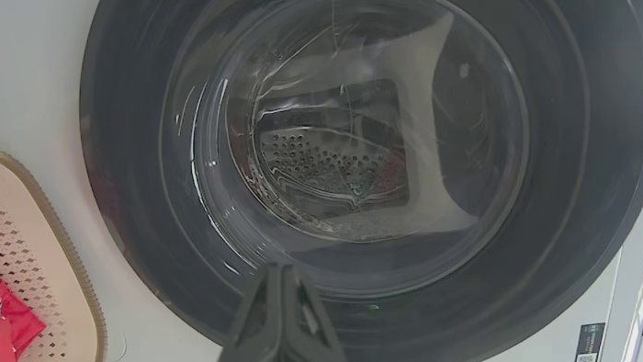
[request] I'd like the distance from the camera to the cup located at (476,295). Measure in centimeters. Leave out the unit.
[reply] no cup visible
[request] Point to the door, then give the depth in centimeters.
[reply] (603,104), 34.5 centimeters
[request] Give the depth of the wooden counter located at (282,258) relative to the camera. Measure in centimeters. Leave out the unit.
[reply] not in frame
